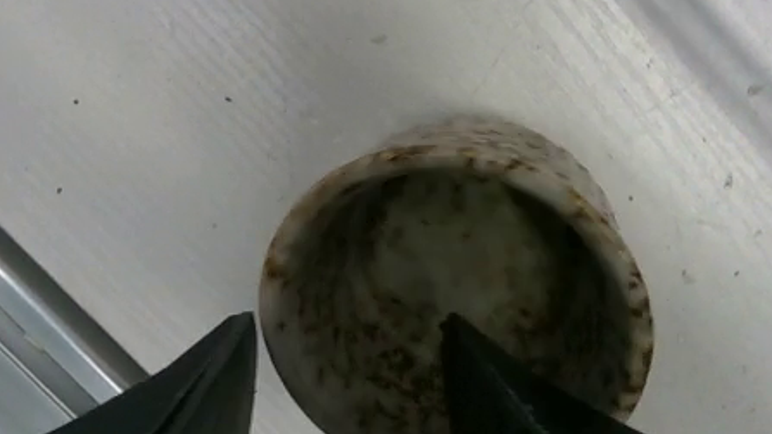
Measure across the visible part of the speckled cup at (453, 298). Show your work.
Physical size ≈ 6.7 cm
Edges: (277, 368), (618, 234)
Apparent size = sqrt((618 - 277)^2 + (368 - 234)^2) = 366 px
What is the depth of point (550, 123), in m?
0.15
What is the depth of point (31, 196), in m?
0.17
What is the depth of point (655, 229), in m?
0.15
